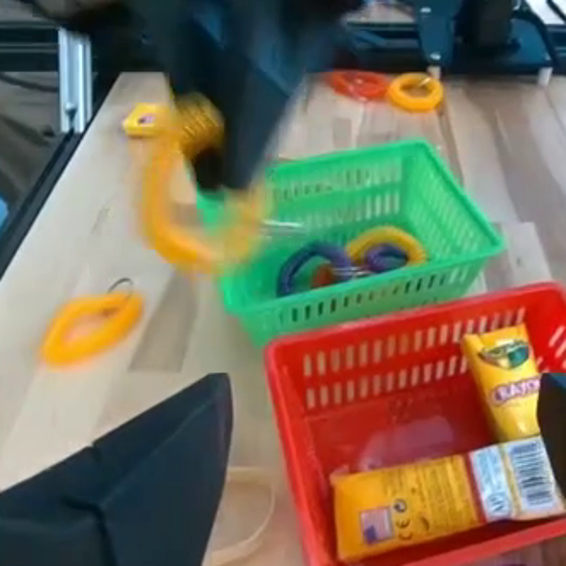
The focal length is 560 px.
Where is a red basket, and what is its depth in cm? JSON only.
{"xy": [377, 406], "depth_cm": 29.3}
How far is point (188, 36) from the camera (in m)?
0.16
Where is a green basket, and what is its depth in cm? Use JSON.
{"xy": [351, 192], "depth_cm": 37.0}
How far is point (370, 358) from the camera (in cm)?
27.4
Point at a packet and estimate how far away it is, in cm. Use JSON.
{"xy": [411, 503], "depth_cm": 23.4}
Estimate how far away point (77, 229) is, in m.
0.39
